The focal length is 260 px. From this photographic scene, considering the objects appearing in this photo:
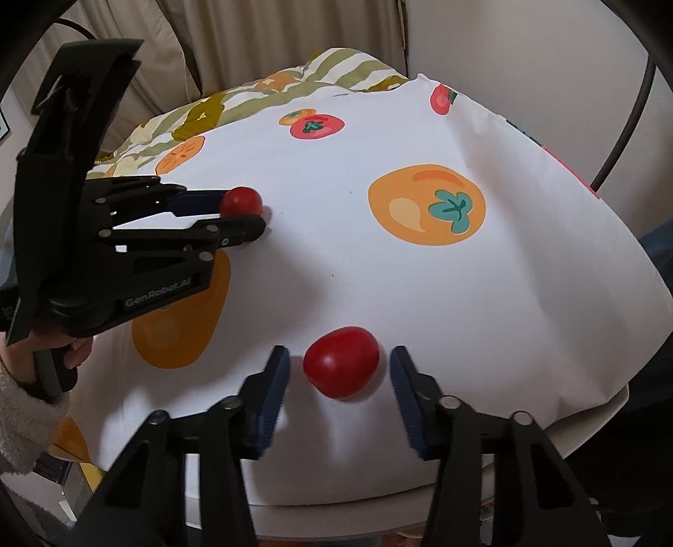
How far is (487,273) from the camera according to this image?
13.7 centimetres

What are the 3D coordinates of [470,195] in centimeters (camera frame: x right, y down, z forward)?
(10.2, -7.0, 16.9)

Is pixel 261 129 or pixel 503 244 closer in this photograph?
pixel 503 244

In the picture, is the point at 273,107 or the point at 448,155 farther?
the point at 273,107

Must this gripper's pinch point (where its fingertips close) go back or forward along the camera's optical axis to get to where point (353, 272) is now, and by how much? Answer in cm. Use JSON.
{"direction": "forward", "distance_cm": 2.2}

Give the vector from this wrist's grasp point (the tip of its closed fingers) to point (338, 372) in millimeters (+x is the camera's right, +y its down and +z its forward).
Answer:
(0, -1, -26)

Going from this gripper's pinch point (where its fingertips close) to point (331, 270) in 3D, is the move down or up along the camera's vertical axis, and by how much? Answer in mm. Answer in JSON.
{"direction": "up", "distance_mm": 47}

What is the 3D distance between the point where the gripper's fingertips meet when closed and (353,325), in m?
0.019

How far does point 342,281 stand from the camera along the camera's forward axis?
0.490 ft

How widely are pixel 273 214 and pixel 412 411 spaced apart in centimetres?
16.1

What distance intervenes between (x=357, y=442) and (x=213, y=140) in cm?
35.7

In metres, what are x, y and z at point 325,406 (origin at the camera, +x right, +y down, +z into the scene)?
(-0.005, 0.058, 0.116)

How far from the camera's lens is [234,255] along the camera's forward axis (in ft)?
0.561

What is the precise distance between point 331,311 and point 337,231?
2.23 inches

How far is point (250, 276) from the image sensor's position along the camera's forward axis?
160 millimetres

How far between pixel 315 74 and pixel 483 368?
1.130 m

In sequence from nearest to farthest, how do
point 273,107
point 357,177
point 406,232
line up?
1. point 406,232
2. point 357,177
3. point 273,107

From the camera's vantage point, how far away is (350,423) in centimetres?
11.0

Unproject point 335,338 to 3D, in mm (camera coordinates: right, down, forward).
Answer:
(0, 22, 112)

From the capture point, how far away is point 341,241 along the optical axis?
0.536 feet

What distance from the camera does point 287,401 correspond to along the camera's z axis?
0.120m

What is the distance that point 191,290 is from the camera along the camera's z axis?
0.348 ft

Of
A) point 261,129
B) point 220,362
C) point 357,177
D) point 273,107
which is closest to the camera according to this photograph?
point 220,362

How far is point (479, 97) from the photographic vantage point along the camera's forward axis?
600mm

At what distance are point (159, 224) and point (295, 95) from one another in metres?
0.676

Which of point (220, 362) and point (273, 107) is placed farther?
point (273, 107)

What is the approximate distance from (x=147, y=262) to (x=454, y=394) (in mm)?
154
